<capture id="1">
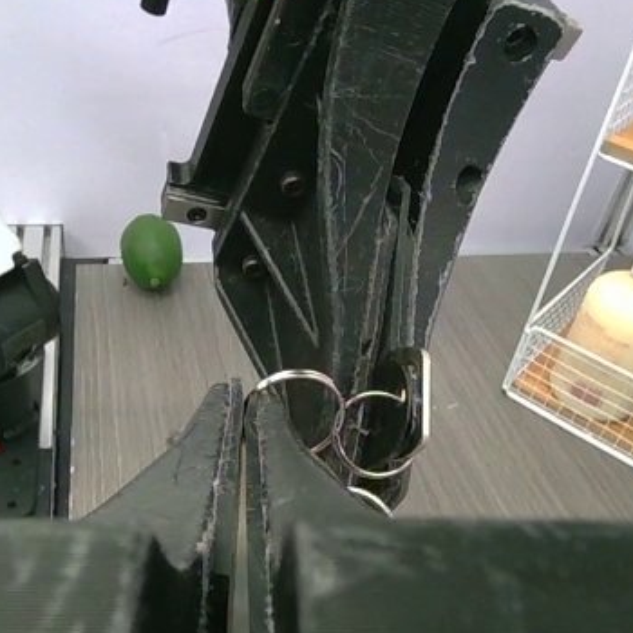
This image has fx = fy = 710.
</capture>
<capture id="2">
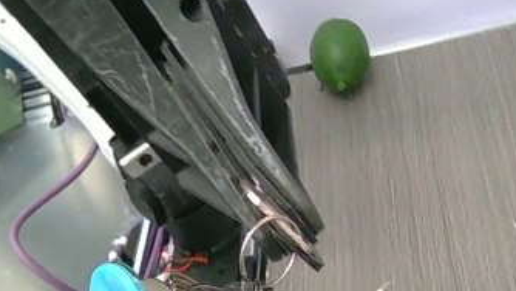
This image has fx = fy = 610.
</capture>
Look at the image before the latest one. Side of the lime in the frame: left.
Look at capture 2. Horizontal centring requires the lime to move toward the left.
